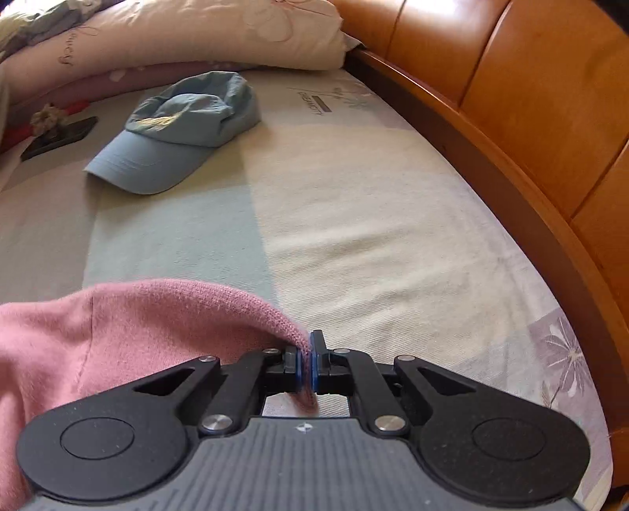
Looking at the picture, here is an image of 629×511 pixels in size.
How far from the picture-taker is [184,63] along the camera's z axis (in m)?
0.447

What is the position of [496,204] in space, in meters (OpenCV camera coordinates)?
(0.274, -0.093, 0.346)

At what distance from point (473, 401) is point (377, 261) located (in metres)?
0.197

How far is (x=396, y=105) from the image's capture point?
0.493 meters

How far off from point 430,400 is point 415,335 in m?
0.158

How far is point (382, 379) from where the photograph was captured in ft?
0.252

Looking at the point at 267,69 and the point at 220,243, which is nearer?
the point at 220,243

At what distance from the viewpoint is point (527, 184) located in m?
0.279

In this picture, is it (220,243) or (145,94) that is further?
(145,94)

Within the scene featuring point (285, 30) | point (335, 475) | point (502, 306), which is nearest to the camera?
point (335, 475)

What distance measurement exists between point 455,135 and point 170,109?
41.8 cm

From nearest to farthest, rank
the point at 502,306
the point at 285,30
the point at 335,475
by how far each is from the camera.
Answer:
the point at 335,475 < the point at 502,306 < the point at 285,30

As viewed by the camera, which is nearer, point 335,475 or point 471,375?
point 335,475

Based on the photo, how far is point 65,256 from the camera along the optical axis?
0.223 m

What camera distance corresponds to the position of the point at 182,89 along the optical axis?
34.1 cm

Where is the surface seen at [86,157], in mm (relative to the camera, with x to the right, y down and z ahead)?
(-316, -162, 314)

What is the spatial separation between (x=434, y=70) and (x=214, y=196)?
448mm

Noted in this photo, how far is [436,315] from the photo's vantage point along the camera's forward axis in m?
0.220

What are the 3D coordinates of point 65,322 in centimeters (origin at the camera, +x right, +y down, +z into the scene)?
(-17.0, 3.8, 15.5)

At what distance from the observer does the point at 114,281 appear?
217 mm

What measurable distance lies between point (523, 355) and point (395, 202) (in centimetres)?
20.4

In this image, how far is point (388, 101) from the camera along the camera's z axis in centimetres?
51.1

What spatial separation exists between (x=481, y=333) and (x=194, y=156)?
34.8cm
